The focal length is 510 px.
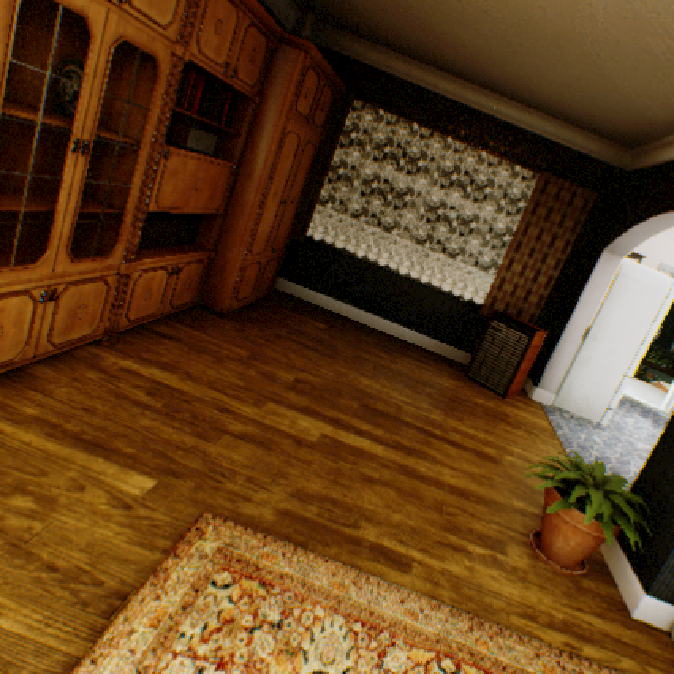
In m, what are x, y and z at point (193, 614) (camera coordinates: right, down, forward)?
(-0.51, 1.02, 1.94)

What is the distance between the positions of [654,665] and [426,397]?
2887 mm

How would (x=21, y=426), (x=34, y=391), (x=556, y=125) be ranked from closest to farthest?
(x=21, y=426), (x=34, y=391), (x=556, y=125)

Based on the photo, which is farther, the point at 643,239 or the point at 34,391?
the point at 643,239

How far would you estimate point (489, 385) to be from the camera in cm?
594

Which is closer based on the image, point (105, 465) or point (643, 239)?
point (105, 465)

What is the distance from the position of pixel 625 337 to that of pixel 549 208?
6.16 feet

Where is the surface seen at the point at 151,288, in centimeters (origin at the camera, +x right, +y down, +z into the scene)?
(-138, -37, 412)

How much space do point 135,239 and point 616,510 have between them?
3.53 m

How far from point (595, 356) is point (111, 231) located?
5.42 meters

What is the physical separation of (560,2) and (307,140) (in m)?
2.86

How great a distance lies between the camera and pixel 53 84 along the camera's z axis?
3003mm

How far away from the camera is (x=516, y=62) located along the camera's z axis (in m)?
4.48

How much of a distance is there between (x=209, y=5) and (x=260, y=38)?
2.80ft

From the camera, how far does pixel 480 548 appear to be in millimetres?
2891

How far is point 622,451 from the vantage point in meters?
5.45

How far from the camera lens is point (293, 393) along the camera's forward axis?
4.08 m

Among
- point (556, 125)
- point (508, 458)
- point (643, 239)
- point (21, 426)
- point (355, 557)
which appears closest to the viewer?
point (355, 557)

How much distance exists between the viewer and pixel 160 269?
4.13m

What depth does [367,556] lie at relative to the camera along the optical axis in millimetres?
2550

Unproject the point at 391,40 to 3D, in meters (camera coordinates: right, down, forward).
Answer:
(0.63, -3.22, 5.49)

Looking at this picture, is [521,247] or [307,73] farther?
[521,247]

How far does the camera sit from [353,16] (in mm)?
5269
